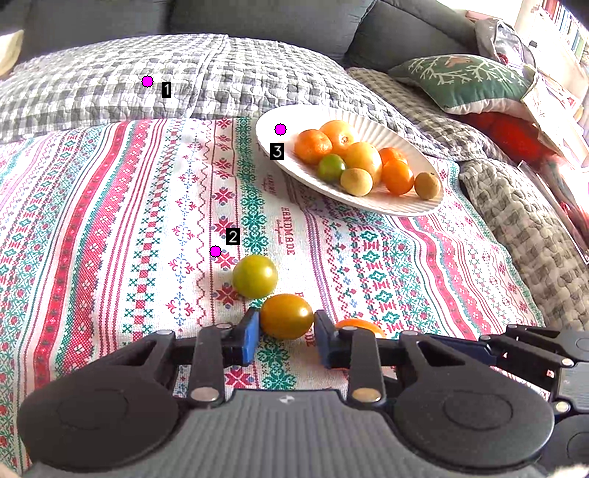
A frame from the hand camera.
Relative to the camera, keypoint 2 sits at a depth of 0.19 m.
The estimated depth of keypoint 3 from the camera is 0.28 m.
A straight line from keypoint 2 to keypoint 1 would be 0.26 m long.
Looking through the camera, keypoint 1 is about 0.26 m away.
